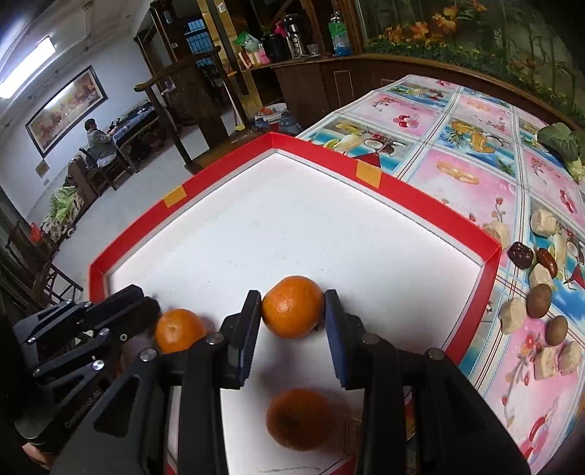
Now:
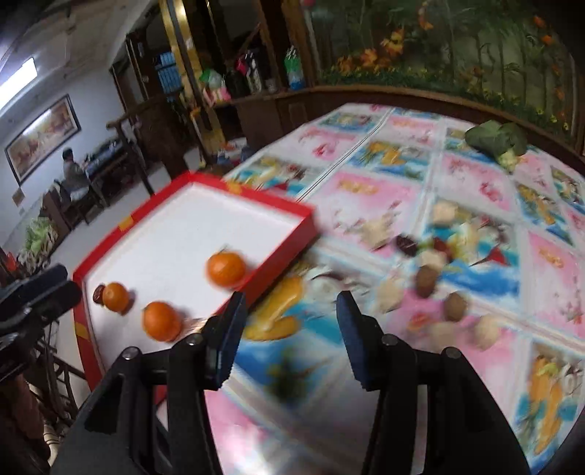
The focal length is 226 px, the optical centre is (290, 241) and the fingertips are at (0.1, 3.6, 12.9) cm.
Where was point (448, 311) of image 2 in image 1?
[550, 335]
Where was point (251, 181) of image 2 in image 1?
[331, 146]
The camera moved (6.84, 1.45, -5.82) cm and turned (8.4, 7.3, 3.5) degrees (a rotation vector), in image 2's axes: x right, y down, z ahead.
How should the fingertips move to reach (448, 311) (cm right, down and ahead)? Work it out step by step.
In image 1: (550, 335)
Lens distortion: too large to triangulate
Depth ≈ 13.1 cm
Right of the camera ≈ 11.8 cm
Down from the camera ≈ 5.3 cm
Offset = (right, down, depth) − fingertips = (11.8, 5.3, 13.1) − (0.1, 3.6, 12.9) = (11.7, 1.7, 0.2) cm
If I closed now, would that point be between the fingertips? no
